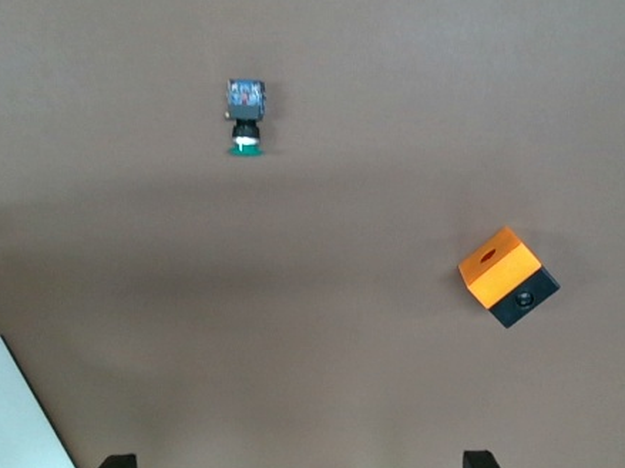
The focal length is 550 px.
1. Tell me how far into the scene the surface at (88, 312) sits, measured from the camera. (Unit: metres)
0.705 m from the camera.
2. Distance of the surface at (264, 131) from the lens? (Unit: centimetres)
About 62.0 cm from the camera.
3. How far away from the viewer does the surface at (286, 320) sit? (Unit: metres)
It's 0.676 m away.
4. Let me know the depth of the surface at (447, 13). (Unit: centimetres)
Maybe 56.6 cm.
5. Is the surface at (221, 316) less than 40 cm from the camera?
No
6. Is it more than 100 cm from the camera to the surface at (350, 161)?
No
